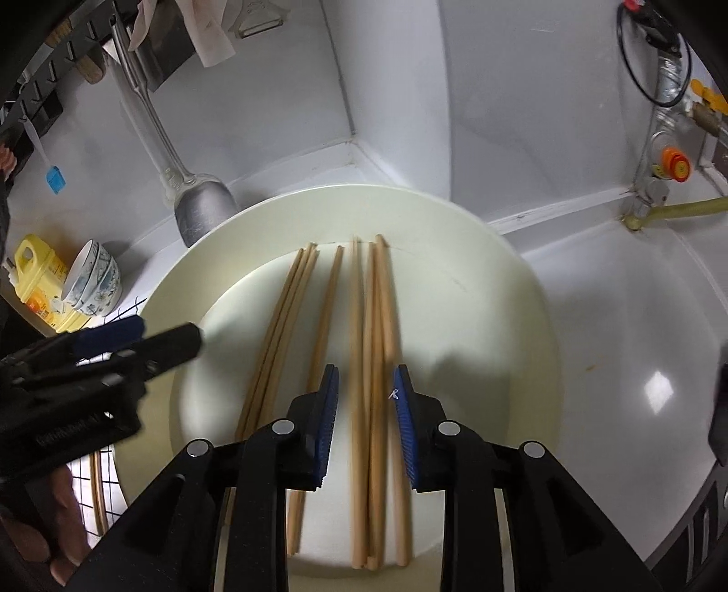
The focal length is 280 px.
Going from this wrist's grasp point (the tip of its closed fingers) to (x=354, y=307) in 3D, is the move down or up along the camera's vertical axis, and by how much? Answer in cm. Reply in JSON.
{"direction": "up", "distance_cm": 3.8}

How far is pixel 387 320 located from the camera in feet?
0.61

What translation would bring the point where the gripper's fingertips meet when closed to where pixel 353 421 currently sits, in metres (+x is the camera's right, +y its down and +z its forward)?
(-0.008, 0.030, 0.027)

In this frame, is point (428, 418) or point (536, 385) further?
point (536, 385)

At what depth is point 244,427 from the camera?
0.543 ft

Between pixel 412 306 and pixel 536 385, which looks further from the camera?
pixel 412 306

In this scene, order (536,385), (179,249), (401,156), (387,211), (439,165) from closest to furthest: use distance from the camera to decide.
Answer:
(536,385) → (439,165) → (387,211) → (401,156) → (179,249)

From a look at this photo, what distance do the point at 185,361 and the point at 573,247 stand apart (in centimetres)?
34.0

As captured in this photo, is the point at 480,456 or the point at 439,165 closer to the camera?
the point at 480,456

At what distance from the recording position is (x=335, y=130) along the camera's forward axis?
0.35 metres

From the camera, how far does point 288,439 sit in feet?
0.23

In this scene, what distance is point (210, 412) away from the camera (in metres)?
0.18

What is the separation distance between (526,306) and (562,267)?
13.9 centimetres

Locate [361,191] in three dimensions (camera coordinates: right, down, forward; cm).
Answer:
(-0.3, -9.2, 20.3)

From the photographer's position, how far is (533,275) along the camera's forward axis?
129 mm

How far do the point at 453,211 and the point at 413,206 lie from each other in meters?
0.03

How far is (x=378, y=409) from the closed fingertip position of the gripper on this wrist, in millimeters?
36

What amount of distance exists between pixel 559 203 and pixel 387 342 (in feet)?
0.72

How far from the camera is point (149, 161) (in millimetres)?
270

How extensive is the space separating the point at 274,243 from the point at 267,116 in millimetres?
218

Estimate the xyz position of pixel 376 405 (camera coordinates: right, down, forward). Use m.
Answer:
(0.007, 0.056, 0.159)

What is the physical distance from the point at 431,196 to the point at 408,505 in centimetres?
19.2

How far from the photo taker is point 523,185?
7.36 inches

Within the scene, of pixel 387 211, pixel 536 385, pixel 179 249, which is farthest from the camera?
pixel 179 249

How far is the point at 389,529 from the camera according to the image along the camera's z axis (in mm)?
118

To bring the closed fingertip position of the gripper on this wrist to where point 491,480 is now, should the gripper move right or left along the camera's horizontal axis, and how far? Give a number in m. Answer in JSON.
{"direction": "right", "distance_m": 0.030}

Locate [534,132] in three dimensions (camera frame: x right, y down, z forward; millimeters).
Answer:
(126, -132, 148)
